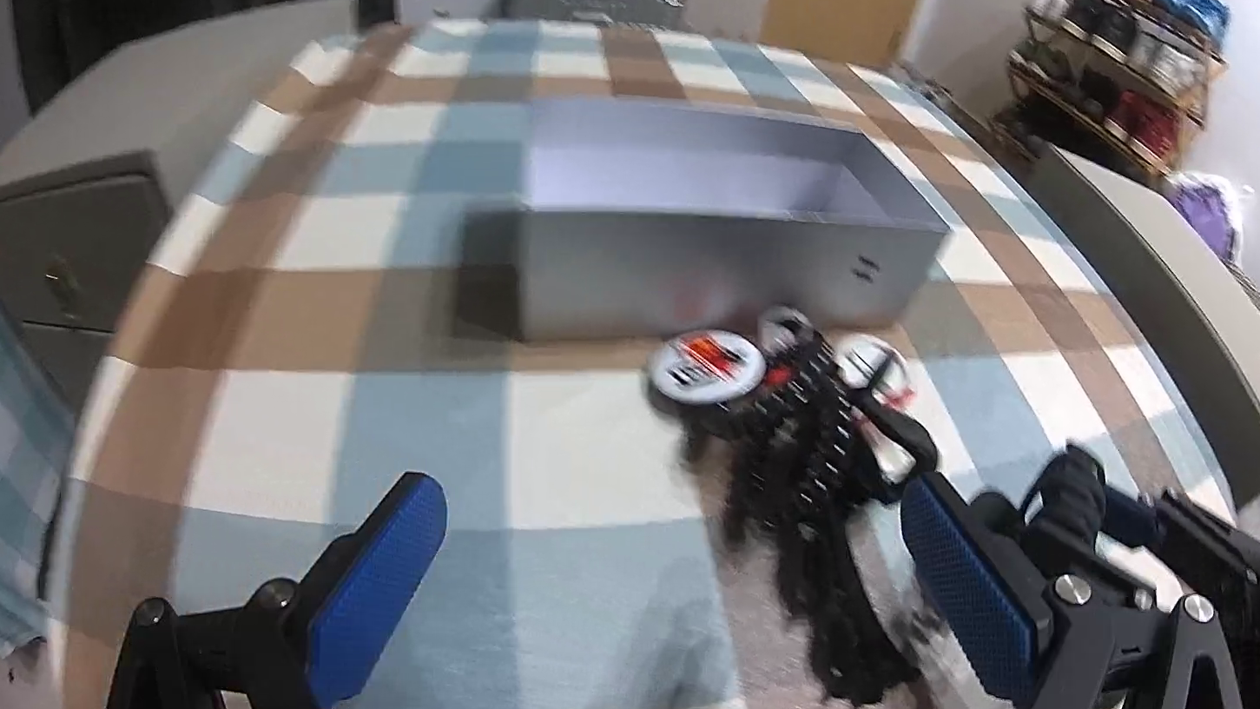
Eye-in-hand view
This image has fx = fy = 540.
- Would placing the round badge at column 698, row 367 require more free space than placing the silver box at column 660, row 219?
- no
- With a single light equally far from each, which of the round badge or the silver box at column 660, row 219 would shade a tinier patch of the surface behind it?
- the round badge
